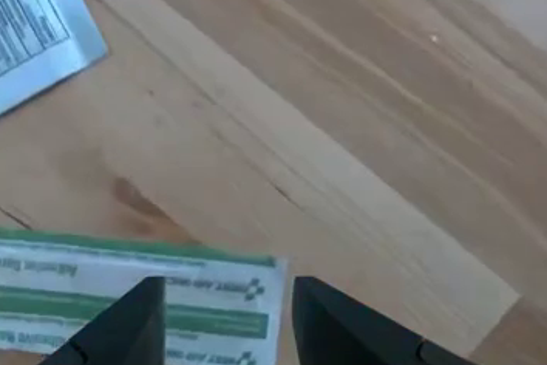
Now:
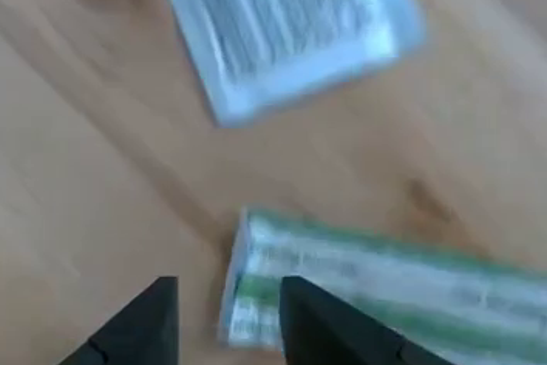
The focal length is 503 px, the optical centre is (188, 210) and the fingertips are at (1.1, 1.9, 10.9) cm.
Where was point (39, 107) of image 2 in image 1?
out of view
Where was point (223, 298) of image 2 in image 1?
out of view
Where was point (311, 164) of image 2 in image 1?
[21, 178]
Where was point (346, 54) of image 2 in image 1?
[37, 71]
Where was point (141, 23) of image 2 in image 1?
out of view
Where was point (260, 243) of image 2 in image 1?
out of view
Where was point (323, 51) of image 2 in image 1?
[15, 71]
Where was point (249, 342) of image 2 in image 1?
out of view
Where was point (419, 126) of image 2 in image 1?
[115, 129]
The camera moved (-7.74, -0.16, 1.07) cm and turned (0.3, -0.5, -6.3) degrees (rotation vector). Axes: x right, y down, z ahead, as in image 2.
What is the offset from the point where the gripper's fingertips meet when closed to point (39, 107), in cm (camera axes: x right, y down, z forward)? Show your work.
Match in image 1: out of view, so can't triangulate
Estimated depth: about 13.5 cm
Right of the camera = (x - centre x) * depth / focal length = (39 - 188) * 13.5 / 503 = -4.0 cm
Down from the camera = (y - centre y) * depth / focal length = (107 - 210) * 13.5 / 503 = -2.8 cm
From the fingertips = (right, down, depth) - fingertips = (-4.0, -2.8, 13.5) - (1.1, 1.9, 10.9) = (-5.1, -4.7, 2.6) cm
Between the fingers? no
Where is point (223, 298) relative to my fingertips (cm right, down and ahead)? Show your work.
Match in image 1: out of view, so can't triangulate
Estimated depth: about 13.5 cm
Right of the camera = (x - centre x) * depth / focal length = (223 - 188) * 13.5 / 503 = 0.9 cm
Down from the camera = (y - centre y) * depth / focal length = (298 - 210) * 13.5 / 503 = 2.4 cm
From the fingertips = (right, down, depth) - fingertips = (0.9, 2.4, 13.5) - (1.1, 1.9, 10.9) = (-0.2, 0.5, 2.6) cm
Between the fingers? no
